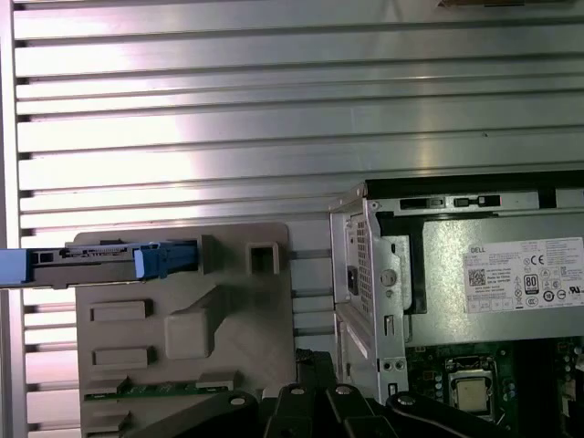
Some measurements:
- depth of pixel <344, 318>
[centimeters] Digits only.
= 31
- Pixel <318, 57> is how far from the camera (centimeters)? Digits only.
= 38
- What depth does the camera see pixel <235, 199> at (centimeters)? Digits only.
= 38
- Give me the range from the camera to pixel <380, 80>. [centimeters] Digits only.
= 38
